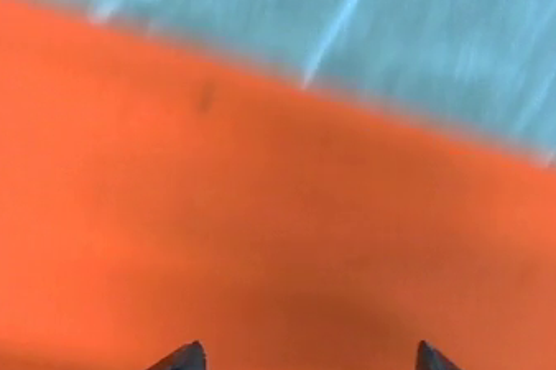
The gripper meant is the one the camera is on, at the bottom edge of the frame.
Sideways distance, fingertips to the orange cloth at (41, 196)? 7.3 cm to the left
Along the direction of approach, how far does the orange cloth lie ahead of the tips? 4.7 cm
